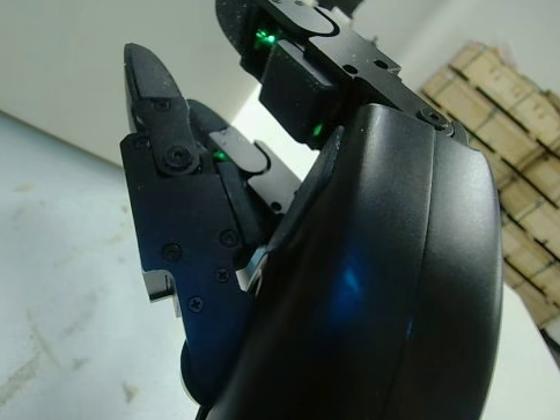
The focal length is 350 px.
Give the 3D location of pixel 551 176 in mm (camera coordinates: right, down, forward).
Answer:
(1913, -242, 2577)

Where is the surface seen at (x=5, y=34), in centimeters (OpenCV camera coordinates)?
(-14.1, -9.0, 16.3)

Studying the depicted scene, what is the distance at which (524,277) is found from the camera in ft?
8.91

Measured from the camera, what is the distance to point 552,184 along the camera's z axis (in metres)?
2.58

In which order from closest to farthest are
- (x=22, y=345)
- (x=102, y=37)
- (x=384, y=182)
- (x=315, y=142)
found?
(x=384, y=182), (x=315, y=142), (x=22, y=345), (x=102, y=37)

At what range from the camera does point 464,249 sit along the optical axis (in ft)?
0.20

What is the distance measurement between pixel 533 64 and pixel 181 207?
344.6cm

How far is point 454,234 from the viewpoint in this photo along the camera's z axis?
0.06m

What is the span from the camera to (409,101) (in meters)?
0.09

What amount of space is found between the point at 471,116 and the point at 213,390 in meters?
3.17

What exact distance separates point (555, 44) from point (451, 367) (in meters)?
3.50

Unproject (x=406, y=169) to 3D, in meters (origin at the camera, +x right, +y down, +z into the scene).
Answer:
(0.024, -0.008, 0.067)

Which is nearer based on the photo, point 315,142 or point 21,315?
point 315,142

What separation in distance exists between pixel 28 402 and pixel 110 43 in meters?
0.17

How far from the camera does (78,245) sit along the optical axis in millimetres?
173

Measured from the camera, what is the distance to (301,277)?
57 millimetres

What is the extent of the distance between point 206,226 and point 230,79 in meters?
0.15

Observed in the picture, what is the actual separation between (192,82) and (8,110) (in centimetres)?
10.8

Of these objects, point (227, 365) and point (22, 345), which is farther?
point (22, 345)

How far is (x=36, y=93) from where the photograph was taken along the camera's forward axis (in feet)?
0.61

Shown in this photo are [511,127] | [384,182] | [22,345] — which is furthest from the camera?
[511,127]

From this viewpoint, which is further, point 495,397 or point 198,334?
point 495,397

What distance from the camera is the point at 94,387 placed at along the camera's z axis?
137 millimetres
